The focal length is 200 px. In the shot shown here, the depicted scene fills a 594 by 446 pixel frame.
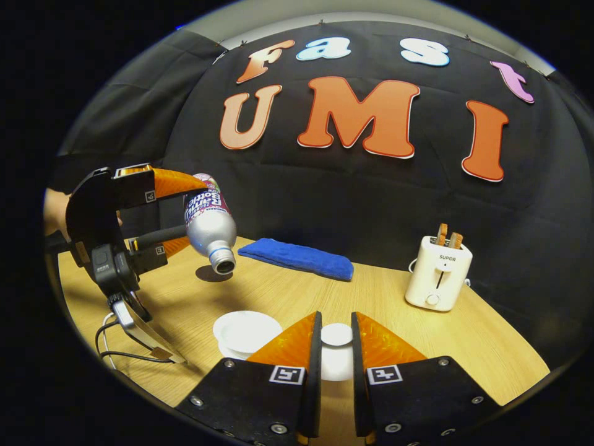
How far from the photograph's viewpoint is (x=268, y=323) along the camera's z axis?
0.222m

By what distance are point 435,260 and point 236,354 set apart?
1.263ft

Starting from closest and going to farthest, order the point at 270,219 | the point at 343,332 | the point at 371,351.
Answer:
the point at 371,351 < the point at 343,332 < the point at 270,219

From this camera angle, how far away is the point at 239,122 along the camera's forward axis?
719mm

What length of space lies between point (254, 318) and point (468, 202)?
606 millimetres

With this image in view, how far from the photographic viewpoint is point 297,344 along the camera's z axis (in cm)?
9.8

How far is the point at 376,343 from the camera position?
0.089 metres

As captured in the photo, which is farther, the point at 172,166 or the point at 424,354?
the point at 172,166

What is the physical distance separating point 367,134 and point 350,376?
620 mm

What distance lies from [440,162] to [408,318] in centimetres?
47.3

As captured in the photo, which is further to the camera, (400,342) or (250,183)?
(250,183)

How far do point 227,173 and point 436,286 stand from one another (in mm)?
859

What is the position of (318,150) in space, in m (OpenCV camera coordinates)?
(0.061, -0.266, 0.597)

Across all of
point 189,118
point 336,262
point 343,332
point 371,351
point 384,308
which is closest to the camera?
point 371,351

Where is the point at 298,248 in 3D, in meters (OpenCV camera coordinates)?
(0.004, 0.098, 0.679)

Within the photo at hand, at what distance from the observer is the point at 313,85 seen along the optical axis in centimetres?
54.0

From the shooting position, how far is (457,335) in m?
0.213

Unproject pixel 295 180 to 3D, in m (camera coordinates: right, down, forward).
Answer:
(-0.008, -0.163, 0.660)

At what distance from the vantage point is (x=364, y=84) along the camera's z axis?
0.466m

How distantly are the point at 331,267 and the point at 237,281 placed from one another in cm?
26.8

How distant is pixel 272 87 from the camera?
2.024 feet

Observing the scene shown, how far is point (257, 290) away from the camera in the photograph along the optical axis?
0.423 metres

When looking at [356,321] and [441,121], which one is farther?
[441,121]
